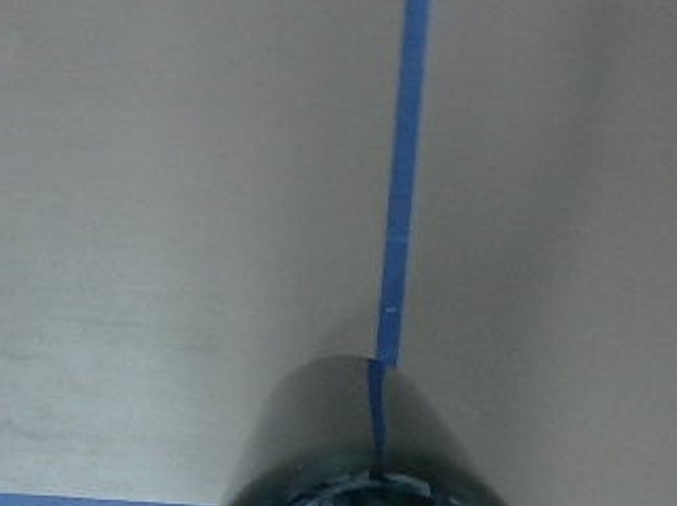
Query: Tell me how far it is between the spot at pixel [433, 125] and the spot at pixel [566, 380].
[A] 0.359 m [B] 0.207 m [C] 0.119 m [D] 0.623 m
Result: C
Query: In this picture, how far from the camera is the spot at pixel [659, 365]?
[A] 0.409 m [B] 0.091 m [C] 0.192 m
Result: A
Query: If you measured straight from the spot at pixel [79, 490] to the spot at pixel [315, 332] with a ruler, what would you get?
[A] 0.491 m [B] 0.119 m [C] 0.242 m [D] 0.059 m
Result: B
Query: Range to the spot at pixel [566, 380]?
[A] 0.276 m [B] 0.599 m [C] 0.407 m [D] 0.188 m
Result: C
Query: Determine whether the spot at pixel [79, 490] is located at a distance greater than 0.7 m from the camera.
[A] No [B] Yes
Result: A
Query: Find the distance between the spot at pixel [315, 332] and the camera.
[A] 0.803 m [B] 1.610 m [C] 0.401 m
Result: C
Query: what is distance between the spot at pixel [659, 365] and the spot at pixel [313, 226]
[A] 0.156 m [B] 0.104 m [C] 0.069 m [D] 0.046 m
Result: A
